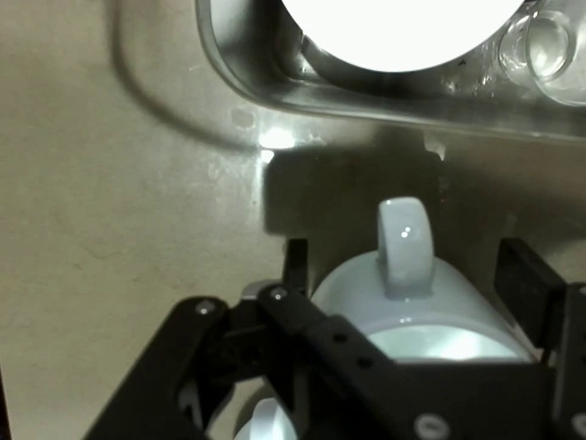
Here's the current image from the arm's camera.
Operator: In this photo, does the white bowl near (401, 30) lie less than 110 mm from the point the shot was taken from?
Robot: no
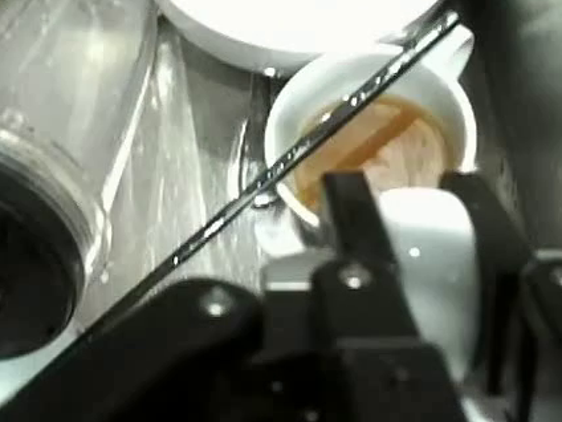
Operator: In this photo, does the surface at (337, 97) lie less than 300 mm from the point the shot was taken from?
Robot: no
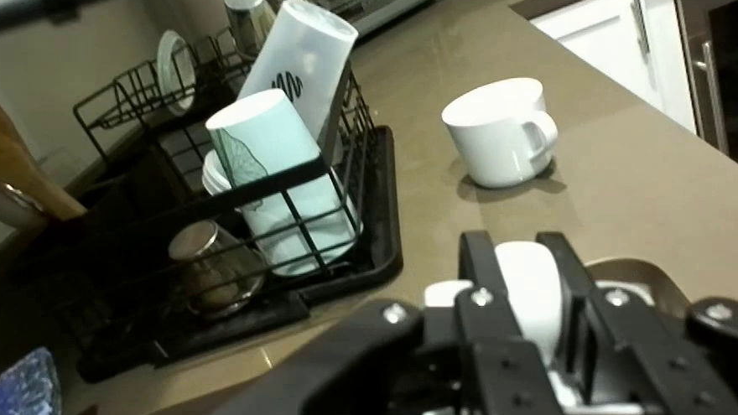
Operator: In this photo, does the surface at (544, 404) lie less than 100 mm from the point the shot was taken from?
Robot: yes
